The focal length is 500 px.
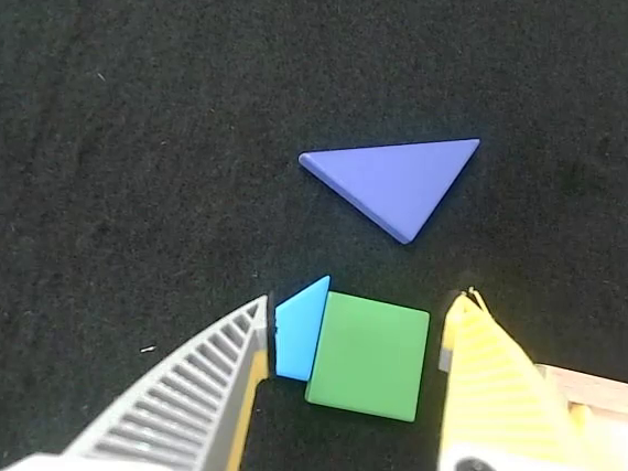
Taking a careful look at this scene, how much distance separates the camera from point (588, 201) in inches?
7.51

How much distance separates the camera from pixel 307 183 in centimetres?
17.3

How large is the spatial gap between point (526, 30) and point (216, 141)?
129mm

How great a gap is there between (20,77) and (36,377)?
96mm

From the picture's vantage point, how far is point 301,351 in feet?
0.505

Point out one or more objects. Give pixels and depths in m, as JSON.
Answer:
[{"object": "small light-blue triangle", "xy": [300, 328], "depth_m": 0.155}, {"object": "green square", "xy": [369, 354], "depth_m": 0.157}, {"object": "blue triangle", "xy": [394, 182], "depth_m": 0.171}]

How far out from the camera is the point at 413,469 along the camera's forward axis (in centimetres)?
16.3

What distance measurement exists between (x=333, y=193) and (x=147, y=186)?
0.204 ft

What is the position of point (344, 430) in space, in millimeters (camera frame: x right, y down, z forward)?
(10, 62, 161)

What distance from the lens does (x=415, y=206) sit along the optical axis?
0.559ft

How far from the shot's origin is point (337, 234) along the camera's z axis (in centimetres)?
17.2

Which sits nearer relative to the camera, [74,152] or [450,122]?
[74,152]

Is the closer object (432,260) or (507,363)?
(507,363)

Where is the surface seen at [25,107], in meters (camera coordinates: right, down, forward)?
(-0.093, -0.041, 0.160)

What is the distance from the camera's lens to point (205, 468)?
0.255ft

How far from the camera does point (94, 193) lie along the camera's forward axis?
160 millimetres

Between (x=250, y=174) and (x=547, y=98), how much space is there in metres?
0.118

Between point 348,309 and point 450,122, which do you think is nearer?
point 348,309
